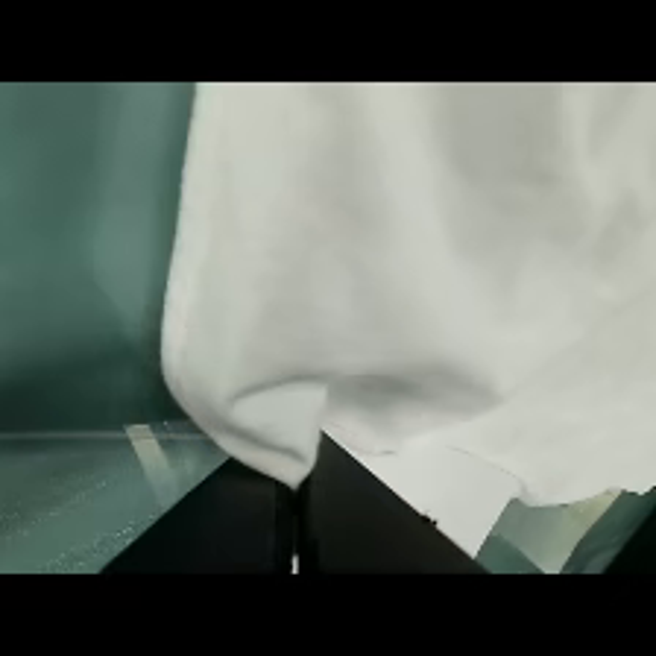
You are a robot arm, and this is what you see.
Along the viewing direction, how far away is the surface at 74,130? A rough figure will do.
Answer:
~10cm
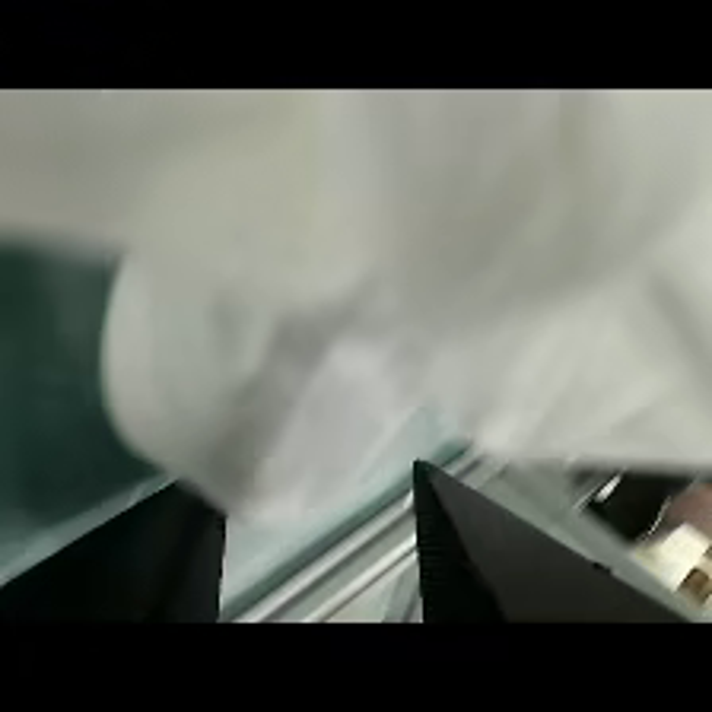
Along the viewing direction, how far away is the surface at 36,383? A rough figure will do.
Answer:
~11cm
